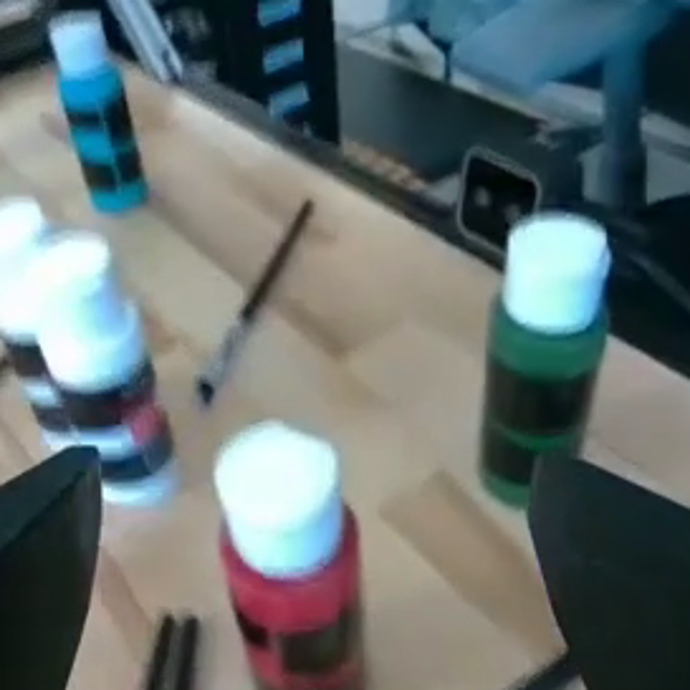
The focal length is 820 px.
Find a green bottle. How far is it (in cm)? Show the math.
Location: (549, 314)
Edge pixels: (489, 349), (598, 371)
Span in the image = √((598 - 489)² + (371 - 349)²) = 111 px
True span ≈ 3.1 cm
Distance from the camera = focal length · true span / span in the image = 820 · 3.1 / 111 = 22.9 cm
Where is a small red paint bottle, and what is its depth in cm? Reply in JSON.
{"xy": [289, 539], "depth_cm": 17.3}
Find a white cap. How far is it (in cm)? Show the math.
Location: (279, 463)
Edge pixels: (271, 422), (287, 578)
Span in the image = √((287 - 271)² + (578 - 422)²) = 157 px
True span ≈ 3.4 cm
Distance from the camera = focal length · true span / span in the image = 820 · 3.4 / 157 = 17.8 cm
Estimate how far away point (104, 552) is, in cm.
28.8
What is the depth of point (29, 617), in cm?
7.9
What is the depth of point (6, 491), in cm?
9.1
